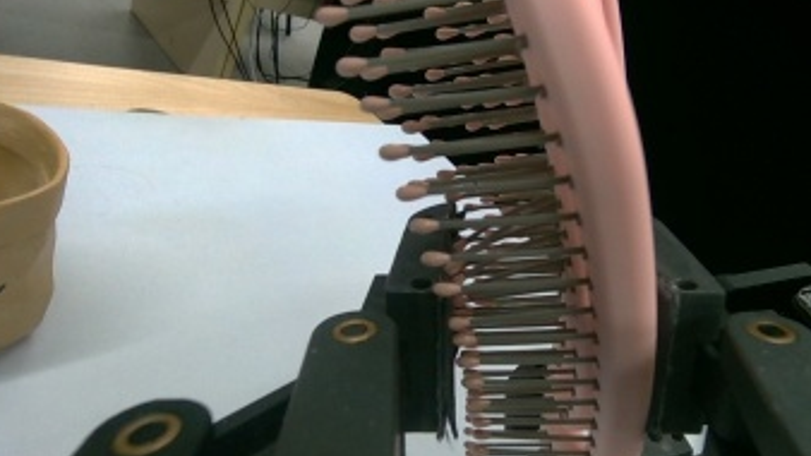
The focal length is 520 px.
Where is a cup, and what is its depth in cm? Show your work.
Location: (17, 154)
Opposite edges: (17, 109), (17, 339)
Apparent size = 339 - 109 = 230 px
Real size ≈ 8.7 cm
Depth = focal length · real size / apparent size = 520 · 8.7 / 230 = 19.7 cm
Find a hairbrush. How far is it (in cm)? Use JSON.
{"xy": [507, 85], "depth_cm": 7.2}
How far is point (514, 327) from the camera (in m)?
0.083
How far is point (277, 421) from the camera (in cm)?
7.0
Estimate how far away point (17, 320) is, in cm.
19.2
